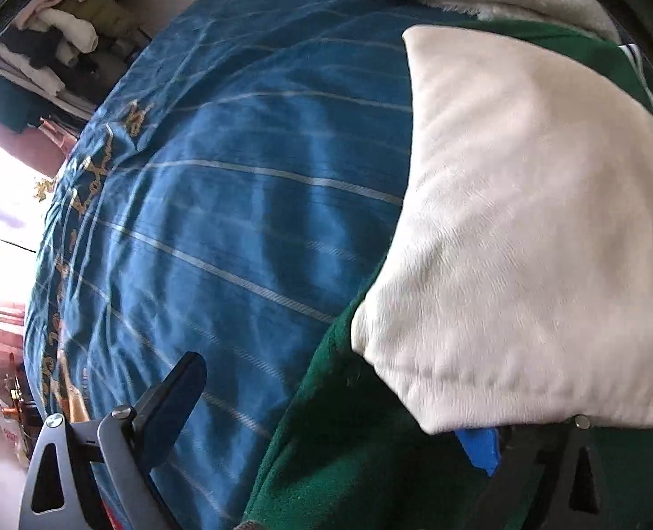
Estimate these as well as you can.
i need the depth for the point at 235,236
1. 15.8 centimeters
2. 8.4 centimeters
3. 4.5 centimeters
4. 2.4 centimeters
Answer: 1
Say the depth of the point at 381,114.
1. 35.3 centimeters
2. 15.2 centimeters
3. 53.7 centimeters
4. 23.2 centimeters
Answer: 2
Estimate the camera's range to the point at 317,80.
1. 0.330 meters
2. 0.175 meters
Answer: 2
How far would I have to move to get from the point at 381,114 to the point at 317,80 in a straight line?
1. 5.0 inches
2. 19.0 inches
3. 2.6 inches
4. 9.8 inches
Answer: 3
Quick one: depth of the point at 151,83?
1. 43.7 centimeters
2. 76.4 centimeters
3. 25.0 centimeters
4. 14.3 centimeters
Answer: 3
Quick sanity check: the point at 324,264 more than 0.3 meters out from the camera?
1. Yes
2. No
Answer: 2
